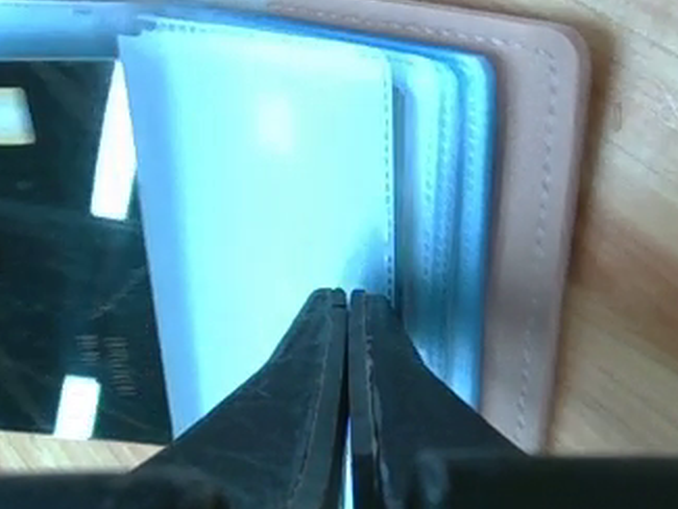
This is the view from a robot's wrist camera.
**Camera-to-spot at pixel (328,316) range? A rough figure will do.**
About 5 in.

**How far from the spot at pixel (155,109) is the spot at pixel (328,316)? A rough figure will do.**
About 2 in.

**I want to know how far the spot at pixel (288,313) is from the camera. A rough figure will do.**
About 6 in.

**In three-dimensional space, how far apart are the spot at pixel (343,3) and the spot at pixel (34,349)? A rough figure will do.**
About 4 in.

